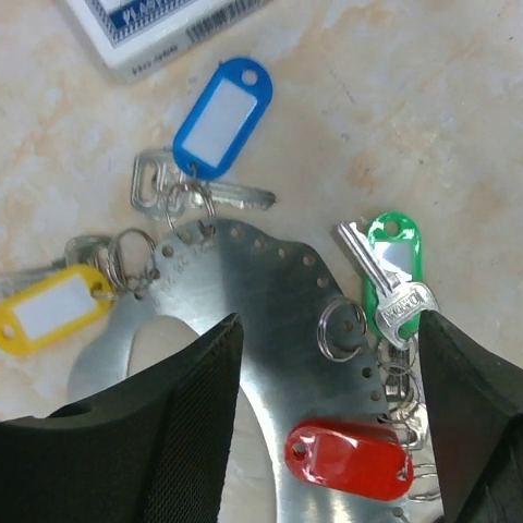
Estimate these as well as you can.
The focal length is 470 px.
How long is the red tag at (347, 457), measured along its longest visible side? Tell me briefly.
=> About 4.8 cm.
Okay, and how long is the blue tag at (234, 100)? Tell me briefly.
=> Maybe 4.8 cm.
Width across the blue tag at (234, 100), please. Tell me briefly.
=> Close to 2.2 cm.
